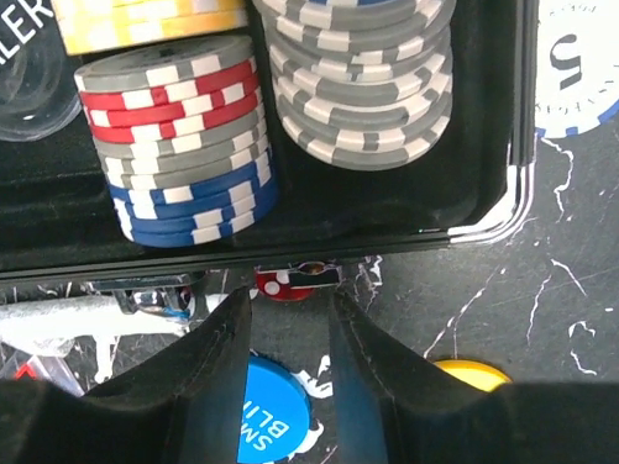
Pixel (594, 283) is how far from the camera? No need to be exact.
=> ~152 millimeters
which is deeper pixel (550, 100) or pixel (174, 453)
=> pixel (550, 100)
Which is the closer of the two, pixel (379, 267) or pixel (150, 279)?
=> pixel (150, 279)
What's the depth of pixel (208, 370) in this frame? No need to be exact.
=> ~84 millimeters
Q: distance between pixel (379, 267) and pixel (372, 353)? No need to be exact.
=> ~65 millimeters
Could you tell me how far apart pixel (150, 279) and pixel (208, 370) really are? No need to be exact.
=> ~48 millimeters
